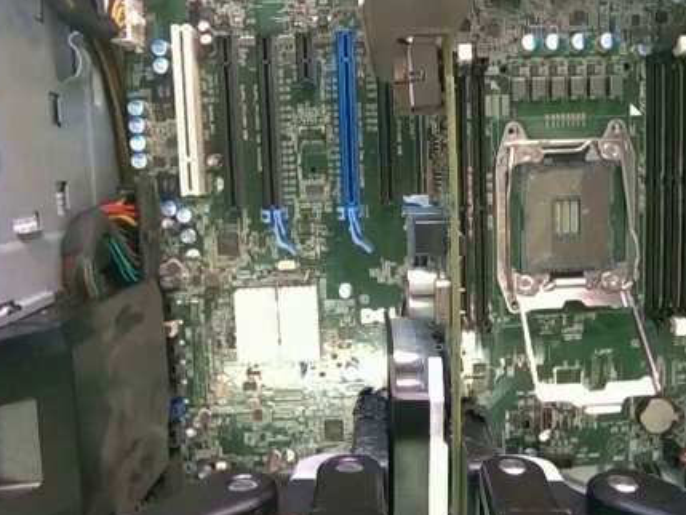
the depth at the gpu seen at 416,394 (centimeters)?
Estimated at 13 cm.
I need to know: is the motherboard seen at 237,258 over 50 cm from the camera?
No
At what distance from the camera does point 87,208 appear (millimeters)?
Its depth is about 306 mm.
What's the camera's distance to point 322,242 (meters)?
Estimated at 0.34 m.
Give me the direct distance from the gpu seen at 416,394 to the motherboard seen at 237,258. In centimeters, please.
About 23 cm, straight-line.
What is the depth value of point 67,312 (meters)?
0.25 m or so.
